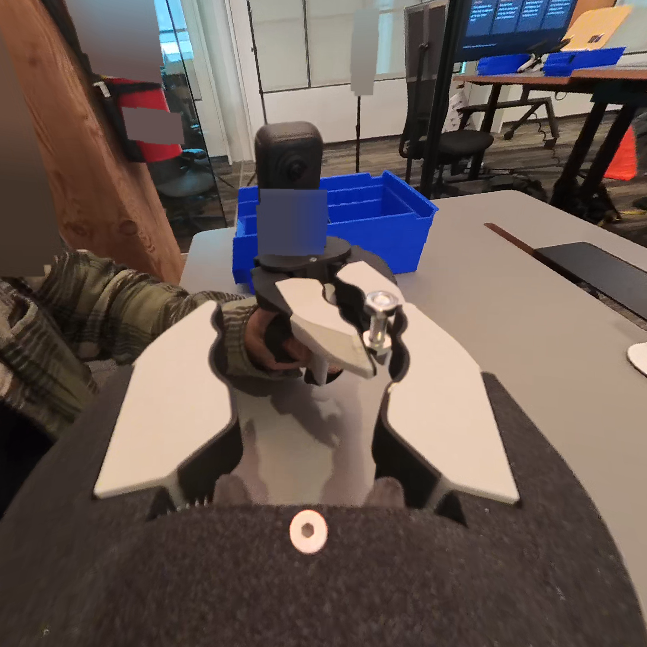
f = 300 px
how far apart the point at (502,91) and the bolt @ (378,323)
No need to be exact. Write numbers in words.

Five hundred ninety-eight centimetres.

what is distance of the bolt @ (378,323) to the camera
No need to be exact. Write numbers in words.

Fourteen centimetres.

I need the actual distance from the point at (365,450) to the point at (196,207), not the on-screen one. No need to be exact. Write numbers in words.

Two hundred thirty-seven centimetres.

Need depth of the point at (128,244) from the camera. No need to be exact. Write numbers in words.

Sixty-five centimetres.

